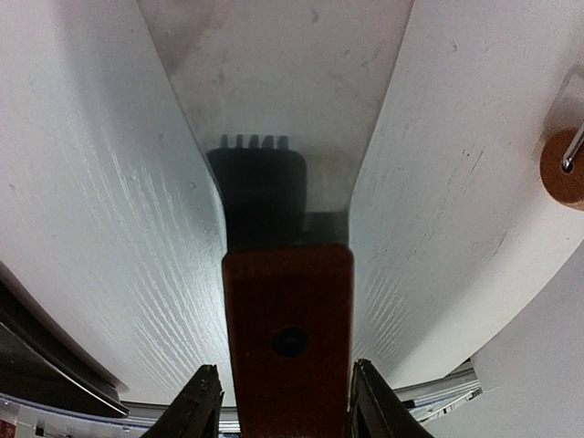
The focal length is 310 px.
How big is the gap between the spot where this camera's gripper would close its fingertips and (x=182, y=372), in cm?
14.7

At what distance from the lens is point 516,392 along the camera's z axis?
0.236 metres

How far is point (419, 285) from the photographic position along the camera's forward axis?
14.6 centimetres

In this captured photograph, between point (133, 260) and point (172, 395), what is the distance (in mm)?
211

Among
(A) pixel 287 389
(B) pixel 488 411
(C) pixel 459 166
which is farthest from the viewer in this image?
(B) pixel 488 411

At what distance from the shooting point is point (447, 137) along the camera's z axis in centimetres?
8.7

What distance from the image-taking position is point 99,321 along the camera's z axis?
0.147 m

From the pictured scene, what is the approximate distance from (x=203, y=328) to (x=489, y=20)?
0.177 m

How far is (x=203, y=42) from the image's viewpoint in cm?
6.4

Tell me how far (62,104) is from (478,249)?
17.3 centimetres

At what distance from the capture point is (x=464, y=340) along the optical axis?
0.223 meters

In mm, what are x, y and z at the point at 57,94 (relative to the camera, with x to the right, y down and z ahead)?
(-62, -34, 65)

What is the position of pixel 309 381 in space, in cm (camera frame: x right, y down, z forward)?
(0.5, 3.7, 6.4)

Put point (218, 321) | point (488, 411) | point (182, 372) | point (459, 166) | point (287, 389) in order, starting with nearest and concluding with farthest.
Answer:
point (287, 389) < point (459, 166) < point (218, 321) < point (182, 372) < point (488, 411)

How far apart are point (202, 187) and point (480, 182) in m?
0.099

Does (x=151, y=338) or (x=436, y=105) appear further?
(x=151, y=338)

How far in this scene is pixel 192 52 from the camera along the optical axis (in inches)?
2.55

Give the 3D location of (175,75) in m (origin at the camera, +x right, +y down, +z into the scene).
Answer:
(-0.027, -0.035, 0.068)

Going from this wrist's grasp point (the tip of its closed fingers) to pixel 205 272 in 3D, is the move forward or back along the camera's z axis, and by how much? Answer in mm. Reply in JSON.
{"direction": "forward", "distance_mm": 29}

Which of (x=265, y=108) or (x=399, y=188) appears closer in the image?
(x=265, y=108)

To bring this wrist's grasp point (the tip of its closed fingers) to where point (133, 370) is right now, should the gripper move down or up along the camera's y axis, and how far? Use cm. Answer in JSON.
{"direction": "down", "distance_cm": 6.2}

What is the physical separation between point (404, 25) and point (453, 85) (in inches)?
0.93

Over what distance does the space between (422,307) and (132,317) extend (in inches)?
6.22

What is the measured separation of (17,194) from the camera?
8.5 cm

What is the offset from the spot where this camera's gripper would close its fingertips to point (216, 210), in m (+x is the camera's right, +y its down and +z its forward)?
(-0.022, -0.055, 0.006)

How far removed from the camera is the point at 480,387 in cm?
30.0
